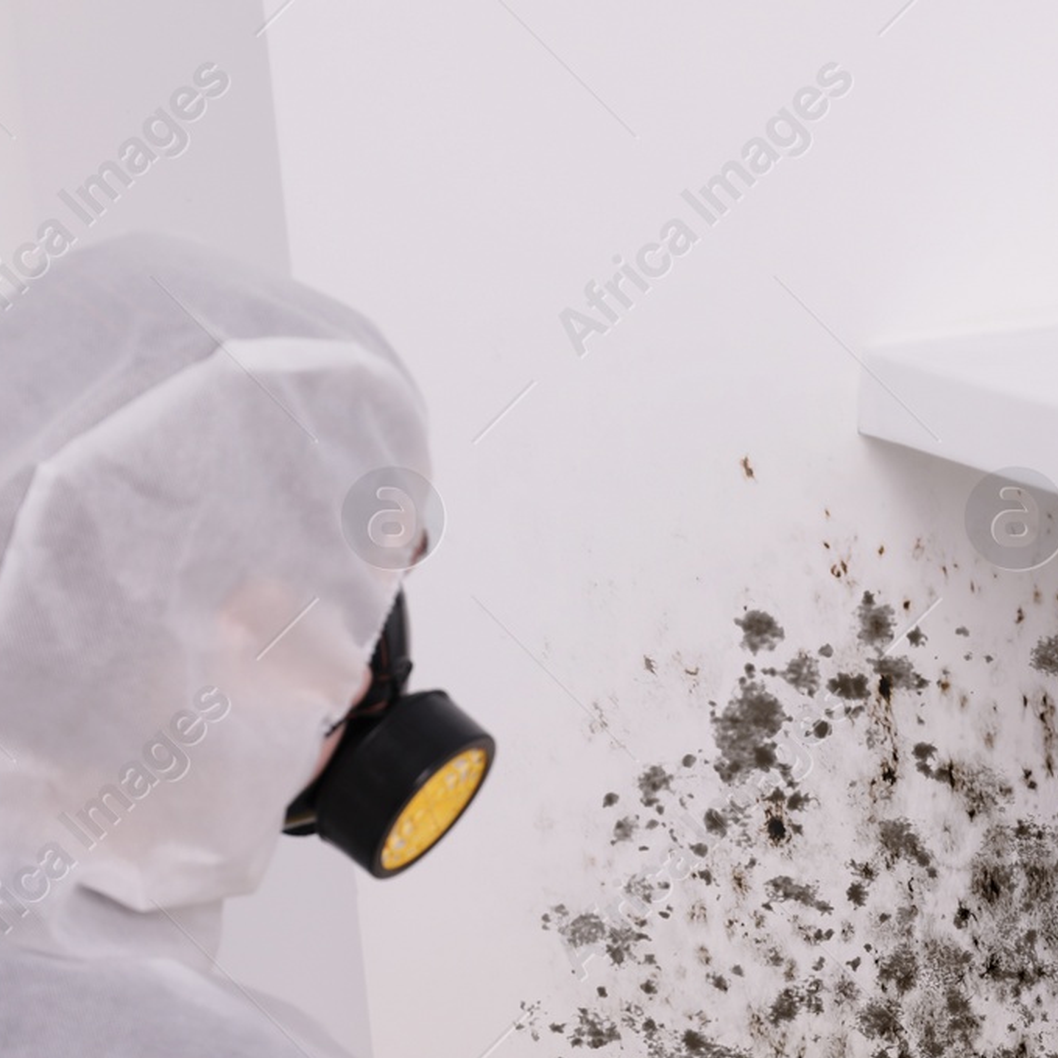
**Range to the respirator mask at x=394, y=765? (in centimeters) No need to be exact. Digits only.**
99

